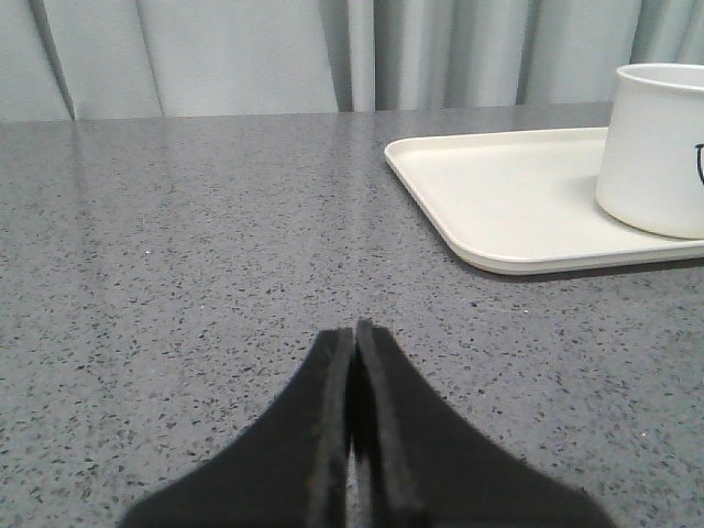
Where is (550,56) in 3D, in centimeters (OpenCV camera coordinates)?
(23.6, -21.9, 65.0)

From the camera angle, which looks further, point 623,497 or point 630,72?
point 630,72

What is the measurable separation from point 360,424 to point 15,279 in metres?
0.251

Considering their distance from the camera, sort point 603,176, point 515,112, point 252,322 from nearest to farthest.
point 252,322
point 603,176
point 515,112

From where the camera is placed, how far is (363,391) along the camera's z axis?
0.101 m

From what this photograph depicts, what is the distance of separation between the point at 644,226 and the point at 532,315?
0.392 feet

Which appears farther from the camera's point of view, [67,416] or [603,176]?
[603,176]

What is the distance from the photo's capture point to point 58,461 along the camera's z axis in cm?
18.0

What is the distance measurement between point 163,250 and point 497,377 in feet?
0.651

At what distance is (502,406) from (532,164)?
281 millimetres

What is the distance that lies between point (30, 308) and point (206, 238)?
0.099m

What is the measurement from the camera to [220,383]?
213mm

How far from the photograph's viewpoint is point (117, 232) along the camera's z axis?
332 mm

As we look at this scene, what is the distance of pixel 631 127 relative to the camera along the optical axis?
0.308 metres

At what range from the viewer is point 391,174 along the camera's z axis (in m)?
0.426

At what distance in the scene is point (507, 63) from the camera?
62.8 centimetres

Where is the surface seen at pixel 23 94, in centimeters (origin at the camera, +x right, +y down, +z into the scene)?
(-32.9, -14.6, 54.4)

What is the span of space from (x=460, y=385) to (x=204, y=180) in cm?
27.3

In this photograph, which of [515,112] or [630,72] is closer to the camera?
[630,72]

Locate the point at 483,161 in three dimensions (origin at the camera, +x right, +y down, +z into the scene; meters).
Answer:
(0.108, -0.065, 0.446)

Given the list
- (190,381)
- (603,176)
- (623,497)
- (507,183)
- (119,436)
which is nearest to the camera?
(623,497)

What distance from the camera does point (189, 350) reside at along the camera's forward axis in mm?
231

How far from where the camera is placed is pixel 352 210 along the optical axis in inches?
14.29
